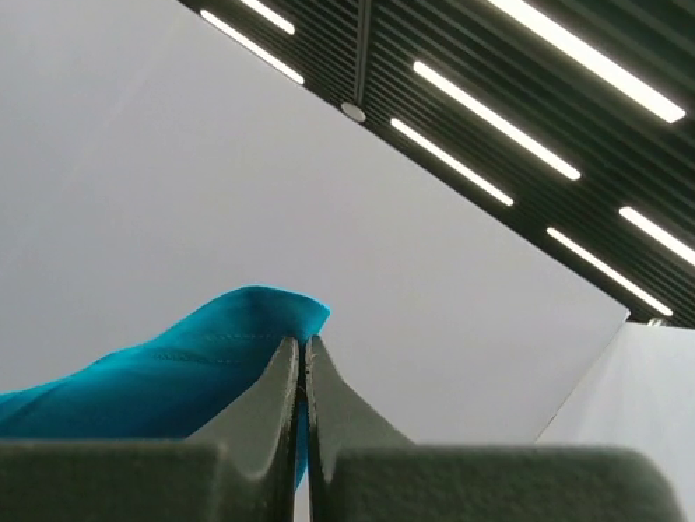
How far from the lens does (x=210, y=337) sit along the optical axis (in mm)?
144

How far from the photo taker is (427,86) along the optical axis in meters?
3.44

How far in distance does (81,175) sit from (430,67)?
2.76m

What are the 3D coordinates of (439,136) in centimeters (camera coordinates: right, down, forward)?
(63.7, -86.5, 390.5)

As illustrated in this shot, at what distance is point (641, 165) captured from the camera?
2882mm

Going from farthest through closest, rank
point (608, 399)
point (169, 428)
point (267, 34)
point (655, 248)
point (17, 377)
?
point (267, 34), point (655, 248), point (17, 377), point (608, 399), point (169, 428)

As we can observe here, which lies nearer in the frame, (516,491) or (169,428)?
(516,491)

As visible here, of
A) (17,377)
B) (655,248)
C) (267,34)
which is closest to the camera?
(17,377)

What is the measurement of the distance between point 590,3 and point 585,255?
221.2 cm

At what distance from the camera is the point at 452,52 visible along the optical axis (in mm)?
2993

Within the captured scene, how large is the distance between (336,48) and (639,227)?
219.9 centimetres

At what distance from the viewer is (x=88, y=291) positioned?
2.716 ft

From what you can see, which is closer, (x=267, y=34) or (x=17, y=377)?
(x=17, y=377)

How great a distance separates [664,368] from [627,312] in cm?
17.5

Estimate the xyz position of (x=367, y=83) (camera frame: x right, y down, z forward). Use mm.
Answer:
(131, -1229, 3856)

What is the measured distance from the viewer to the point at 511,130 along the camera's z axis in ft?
10.83

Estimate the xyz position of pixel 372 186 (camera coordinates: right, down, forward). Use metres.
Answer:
(0.037, -0.112, 0.839)

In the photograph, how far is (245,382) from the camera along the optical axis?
0.458ft

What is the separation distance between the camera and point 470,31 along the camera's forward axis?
8.969 ft

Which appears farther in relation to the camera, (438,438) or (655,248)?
(655,248)

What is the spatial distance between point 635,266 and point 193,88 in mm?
3687

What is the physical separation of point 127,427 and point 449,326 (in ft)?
2.40

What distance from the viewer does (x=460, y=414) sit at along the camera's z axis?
0.82 metres
